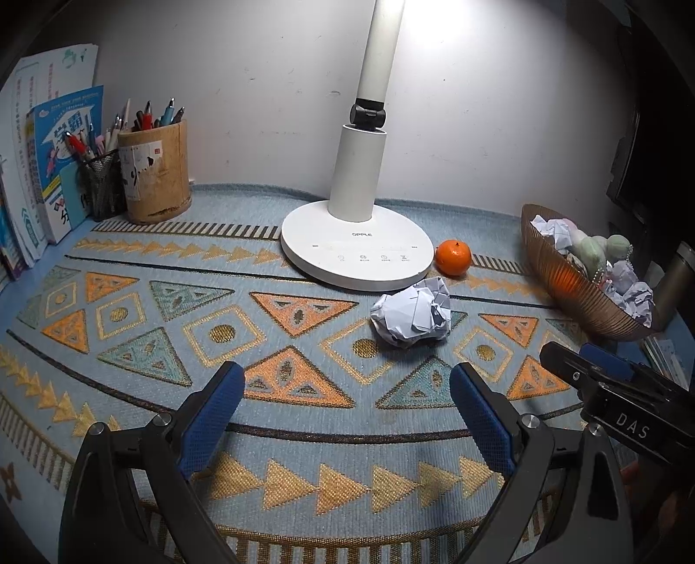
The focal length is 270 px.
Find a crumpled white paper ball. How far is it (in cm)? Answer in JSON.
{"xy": [412, 316], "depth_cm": 16.1}
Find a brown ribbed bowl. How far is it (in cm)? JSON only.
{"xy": [569, 290], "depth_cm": 19.9}
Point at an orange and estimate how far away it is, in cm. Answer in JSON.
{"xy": [453, 257], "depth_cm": 24.8}
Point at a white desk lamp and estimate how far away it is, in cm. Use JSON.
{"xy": [359, 243], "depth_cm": 24.9}
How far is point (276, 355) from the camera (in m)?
0.165
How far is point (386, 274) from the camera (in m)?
0.218
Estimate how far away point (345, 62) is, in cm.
22.9
